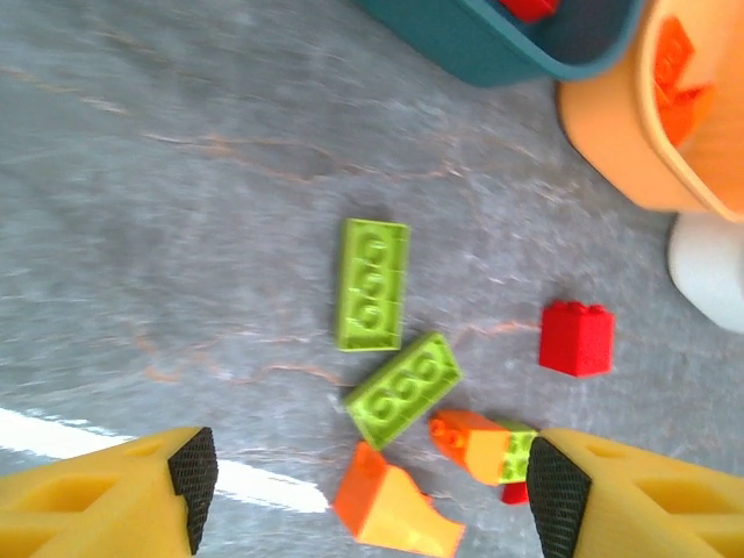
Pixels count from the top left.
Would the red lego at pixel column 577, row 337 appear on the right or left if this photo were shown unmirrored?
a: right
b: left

a

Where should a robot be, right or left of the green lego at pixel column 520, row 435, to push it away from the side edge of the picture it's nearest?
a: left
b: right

b

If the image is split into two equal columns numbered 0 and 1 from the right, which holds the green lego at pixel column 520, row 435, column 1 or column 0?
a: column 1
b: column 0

b

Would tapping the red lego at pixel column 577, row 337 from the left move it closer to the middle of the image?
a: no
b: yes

a

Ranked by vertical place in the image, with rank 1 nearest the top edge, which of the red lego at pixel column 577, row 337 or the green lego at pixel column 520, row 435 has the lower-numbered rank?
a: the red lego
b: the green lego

a

